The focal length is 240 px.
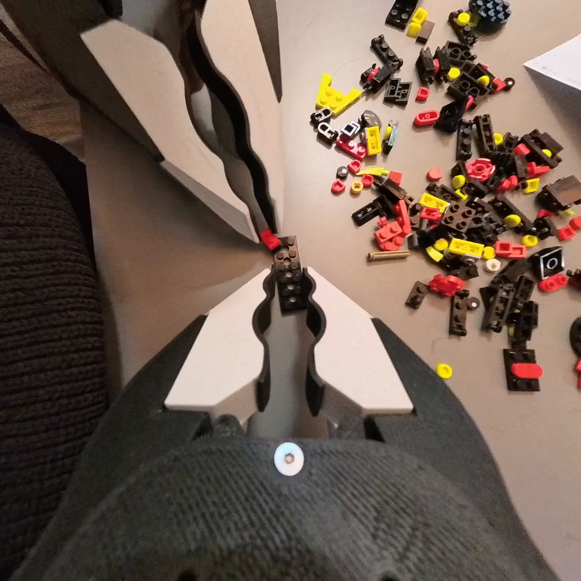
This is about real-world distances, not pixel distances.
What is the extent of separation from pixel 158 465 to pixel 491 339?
180 millimetres

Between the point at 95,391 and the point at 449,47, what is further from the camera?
the point at 449,47

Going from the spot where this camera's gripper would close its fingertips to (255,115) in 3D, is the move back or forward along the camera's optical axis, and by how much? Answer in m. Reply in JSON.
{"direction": "back", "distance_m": 0.039}

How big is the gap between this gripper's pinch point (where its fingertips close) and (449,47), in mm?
204

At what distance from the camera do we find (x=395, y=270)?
156 mm

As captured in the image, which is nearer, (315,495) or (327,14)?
(315,495)

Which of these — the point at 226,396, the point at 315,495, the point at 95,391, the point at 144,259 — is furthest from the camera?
the point at 144,259

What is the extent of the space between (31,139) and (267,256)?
18.5 centimetres

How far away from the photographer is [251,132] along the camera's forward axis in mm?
115

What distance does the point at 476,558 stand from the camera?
0.126 feet

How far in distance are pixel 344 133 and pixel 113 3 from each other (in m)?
0.12

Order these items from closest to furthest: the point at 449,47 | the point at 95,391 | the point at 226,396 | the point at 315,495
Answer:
the point at 315,495 → the point at 226,396 → the point at 95,391 → the point at 449,47

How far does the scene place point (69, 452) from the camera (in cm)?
11.5

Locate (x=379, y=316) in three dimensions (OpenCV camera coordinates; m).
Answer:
(0.056, 0.016, 0.152)

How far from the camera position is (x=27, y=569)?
4.0 cm

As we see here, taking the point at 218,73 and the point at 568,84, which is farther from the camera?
the point at 568,84

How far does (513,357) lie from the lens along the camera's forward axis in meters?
0.14

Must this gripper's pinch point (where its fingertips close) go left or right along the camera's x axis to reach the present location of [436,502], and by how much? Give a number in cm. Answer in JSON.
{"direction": "right", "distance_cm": 2.6}

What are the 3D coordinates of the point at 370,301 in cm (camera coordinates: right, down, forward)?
(5.1, 0.7, 15.4)

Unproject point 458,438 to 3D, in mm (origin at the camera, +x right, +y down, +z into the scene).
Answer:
(39, 35, 57)

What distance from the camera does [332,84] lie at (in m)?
0.18

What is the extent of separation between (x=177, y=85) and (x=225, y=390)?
0.12m

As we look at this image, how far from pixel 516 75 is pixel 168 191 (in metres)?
0.26

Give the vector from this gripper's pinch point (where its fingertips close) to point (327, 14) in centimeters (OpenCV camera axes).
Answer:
(2.8, -19.5, 3.3)

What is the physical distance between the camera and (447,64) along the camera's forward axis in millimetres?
169

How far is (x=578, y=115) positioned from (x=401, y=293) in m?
0.18

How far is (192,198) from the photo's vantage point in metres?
0.16
